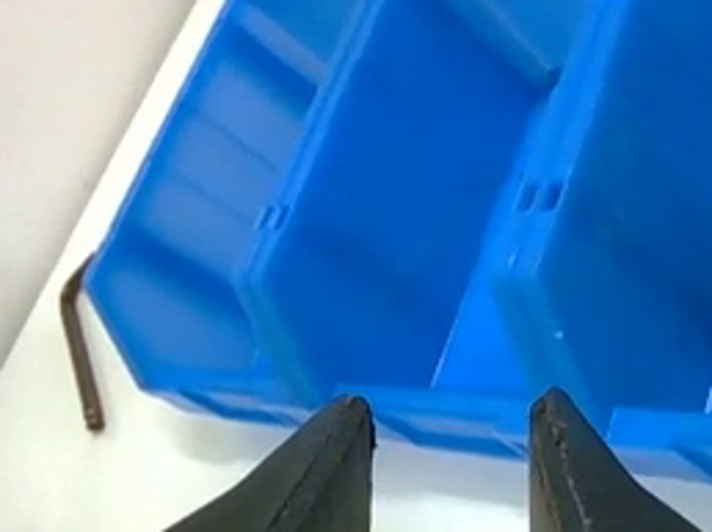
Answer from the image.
The camera is separated from pixel <106, 356> by 78.3cm.
From the viewpoint of this photo, pixel <396, 28> is 51.4cm away.
The range from the camera to pixel <357, 175> is 49.6cm.
Between pixel <633, 376> and pixel <481, 483>, the one that lies farther from the camera is pixel <481, 483>.
Of pixel <304, 384> and pixel <710, 164>, the lower depth value goes to pixel <710, 164>.
